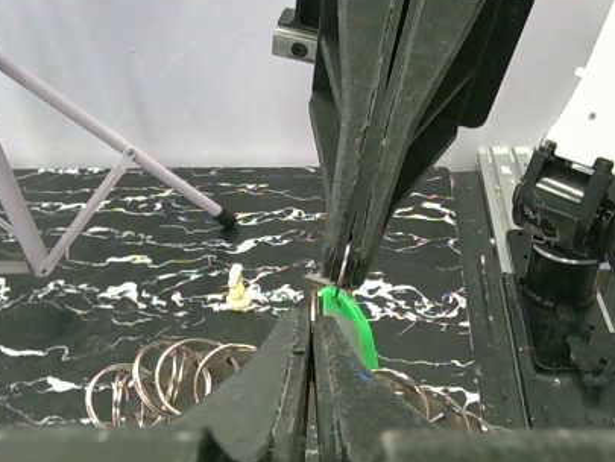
[request] Does the spot at pixel 312,325 or the spot at pixel 70,175 sit farther from the camera?
[reply] spot at pixel 70,175
[request] Would you say the spot at pixel 198,0 is behind the spot at pixel 430,280, depth-wise, from the camera's view? Yes or no?
[reply] yes
[request] Tell me how much more distant the spot at pixel 603,421 is than the spot at pixel 395,88. In centimeters, please.
[reply] 29.5
[request] Can you tell how far the spot at pixel 424,257 is from the camera in centimeters?
[reply] 62.6
[request] What distance separates the spot at pixel 312,325 from the spot at pixel 424,257 in centimeters?
[reply] 50.7
